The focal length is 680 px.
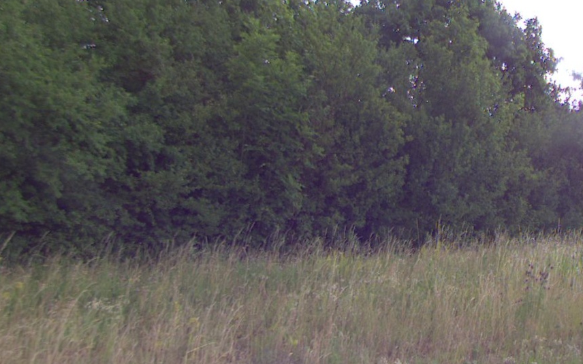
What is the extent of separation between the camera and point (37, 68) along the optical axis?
35.5ft

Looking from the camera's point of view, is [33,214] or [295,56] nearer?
[33,214]

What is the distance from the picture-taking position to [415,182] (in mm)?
15468

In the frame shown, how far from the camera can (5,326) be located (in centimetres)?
743

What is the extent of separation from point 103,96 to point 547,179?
12326 millimetres

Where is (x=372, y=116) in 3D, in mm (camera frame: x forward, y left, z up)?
(15057, -1837, 1427)

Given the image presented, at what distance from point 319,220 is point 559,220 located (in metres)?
8.05

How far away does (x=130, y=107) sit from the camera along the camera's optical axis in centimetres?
1367

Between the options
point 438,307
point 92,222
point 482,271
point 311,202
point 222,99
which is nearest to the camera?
point 438,307

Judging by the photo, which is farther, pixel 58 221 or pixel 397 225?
pixel 397 225

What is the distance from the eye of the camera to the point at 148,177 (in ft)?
41.3

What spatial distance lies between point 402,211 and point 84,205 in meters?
7.12

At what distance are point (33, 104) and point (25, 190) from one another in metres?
2.43

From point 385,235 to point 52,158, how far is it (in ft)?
24.4

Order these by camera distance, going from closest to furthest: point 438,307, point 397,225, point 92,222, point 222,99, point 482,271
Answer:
point 438,307, point 482,271, point 92,222, point 222,99, point 397,225

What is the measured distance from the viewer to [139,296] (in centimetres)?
818

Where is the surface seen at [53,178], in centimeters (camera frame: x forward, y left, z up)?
(1240, 398, 5)

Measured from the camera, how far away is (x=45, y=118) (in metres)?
11.2

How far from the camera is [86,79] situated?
40.0 feet

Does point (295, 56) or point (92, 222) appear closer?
point (92, 222)

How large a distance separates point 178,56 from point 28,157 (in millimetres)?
4312

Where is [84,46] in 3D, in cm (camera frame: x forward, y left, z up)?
(1418, 396, 254)

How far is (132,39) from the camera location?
13.4m
